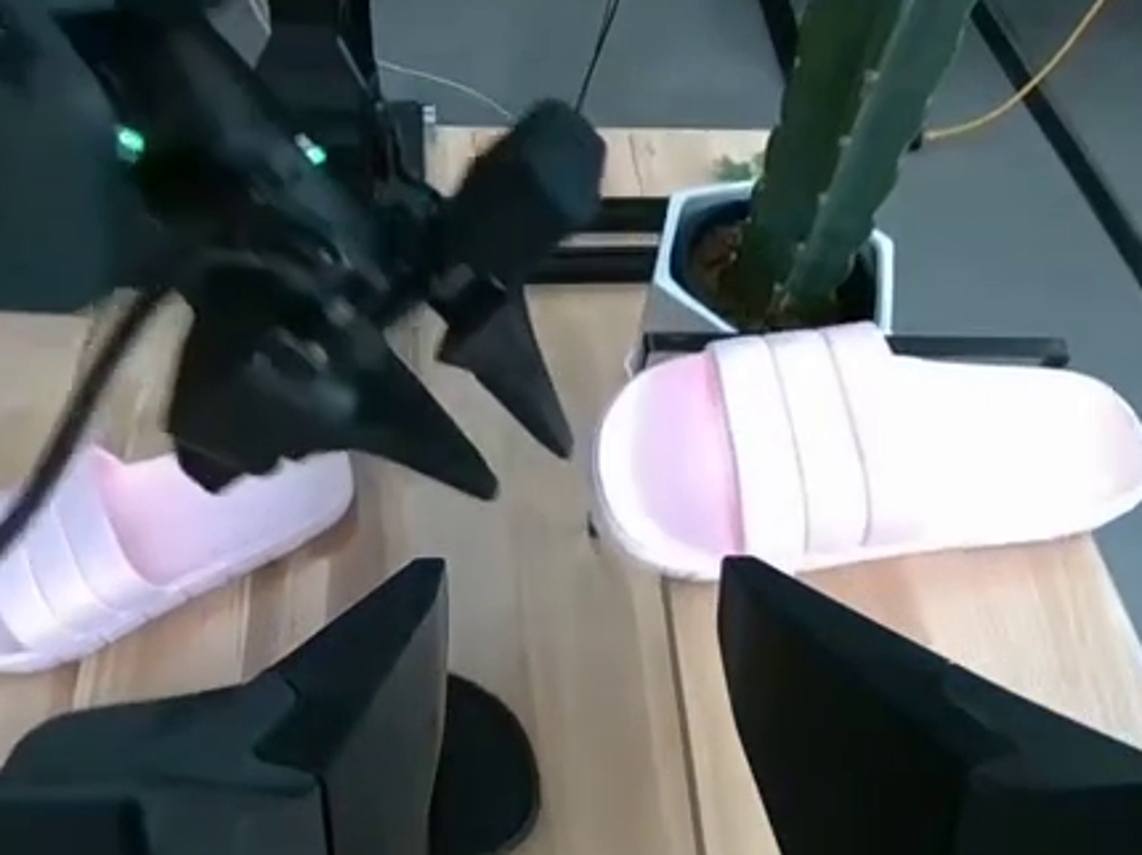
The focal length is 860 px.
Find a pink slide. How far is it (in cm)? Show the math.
Position in the image: (811, 452)
Edge pixels: (855, 324), (882, 556)
Size in the image = sqrt((882 - 855)^2 + (556 - 324)^2) = 234 px
Real size: about 9.4 cm
Depth = focal length * real size / size in the image = 860 * 9.4 / 234 = 34.5 cm
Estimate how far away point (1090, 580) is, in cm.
36.5
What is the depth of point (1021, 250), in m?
2.008
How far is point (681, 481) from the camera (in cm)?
34.5
